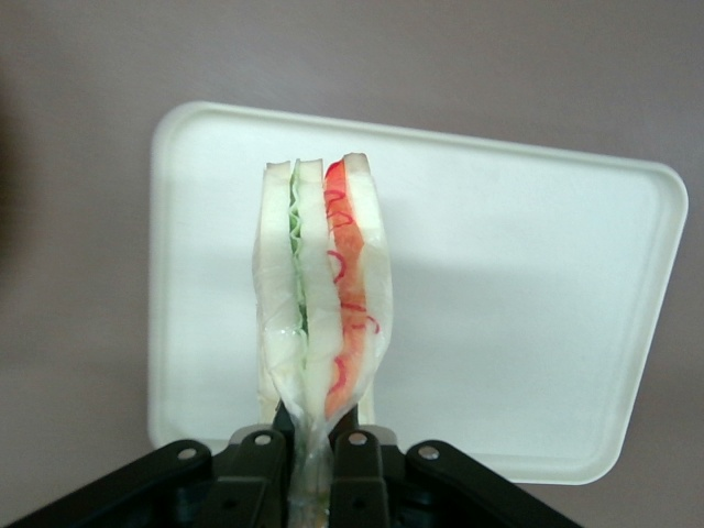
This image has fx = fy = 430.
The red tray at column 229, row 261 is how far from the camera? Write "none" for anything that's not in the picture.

none

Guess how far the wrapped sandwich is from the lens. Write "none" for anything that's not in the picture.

0.141m

